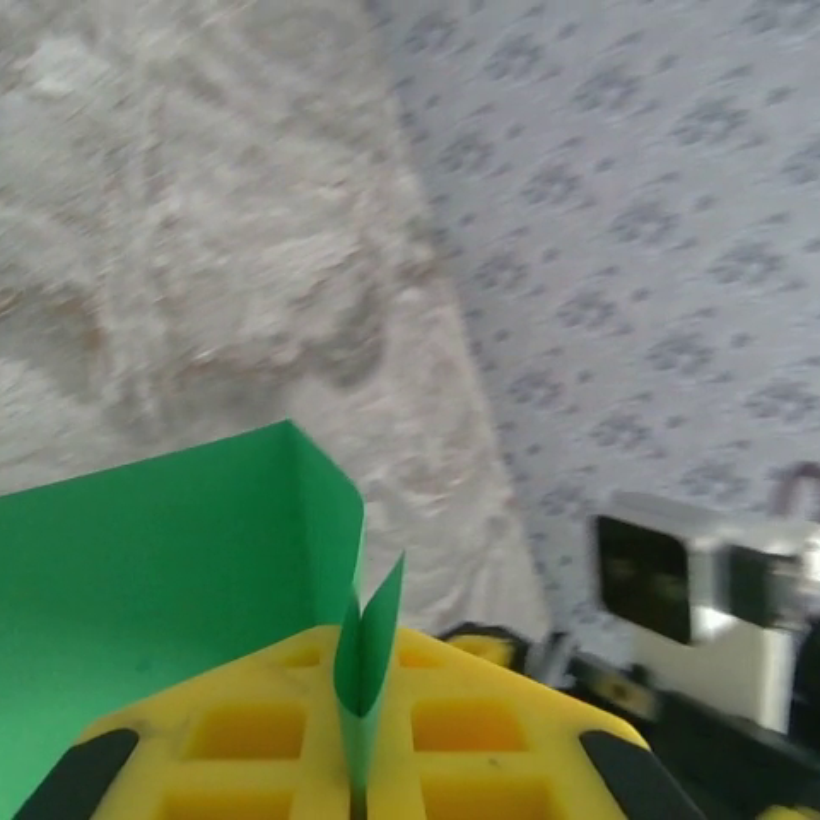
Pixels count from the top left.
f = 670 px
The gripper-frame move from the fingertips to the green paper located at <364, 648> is 0.1 cm right, 1.1 cm up and 0.9 cm back.
